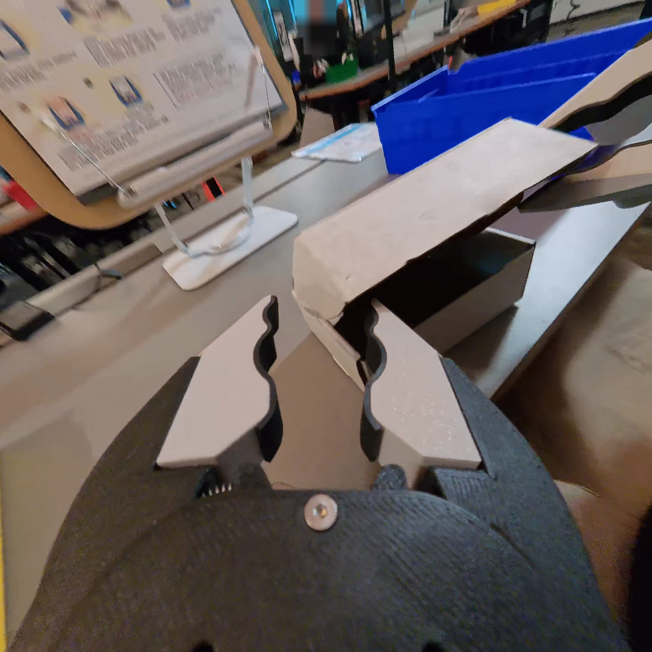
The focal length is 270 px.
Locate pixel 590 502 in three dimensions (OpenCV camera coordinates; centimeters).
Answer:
(18.5, 12.4, 19.1)

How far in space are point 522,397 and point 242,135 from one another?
44.0 centimetres

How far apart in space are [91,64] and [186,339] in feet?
0.98

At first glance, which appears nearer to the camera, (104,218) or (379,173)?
(104,218)

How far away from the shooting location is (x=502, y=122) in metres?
0.16

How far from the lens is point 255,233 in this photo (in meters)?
0.48

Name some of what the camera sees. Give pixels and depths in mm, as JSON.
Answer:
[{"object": "grey table", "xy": [141, 335], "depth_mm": 361}, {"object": "paper sheet", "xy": [338, 144], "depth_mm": 733}, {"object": "white cardboard mailer box", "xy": [472, 303], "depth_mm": 189}, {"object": "blue plastic bin", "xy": [494, 106], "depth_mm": 325}]

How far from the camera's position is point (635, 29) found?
0.34 meters

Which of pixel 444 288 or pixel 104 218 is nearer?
pixel 444 288

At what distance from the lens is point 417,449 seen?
64mm

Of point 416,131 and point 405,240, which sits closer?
point 405,240

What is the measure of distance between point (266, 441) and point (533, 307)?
24.4 cm

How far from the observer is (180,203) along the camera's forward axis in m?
3.71

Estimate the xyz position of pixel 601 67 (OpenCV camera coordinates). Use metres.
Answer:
(0.378, -0.355, 0.375)

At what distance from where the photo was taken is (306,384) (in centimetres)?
23.4

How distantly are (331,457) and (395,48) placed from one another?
3.25m

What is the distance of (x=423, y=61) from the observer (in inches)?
91.05

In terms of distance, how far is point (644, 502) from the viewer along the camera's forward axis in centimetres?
17.9
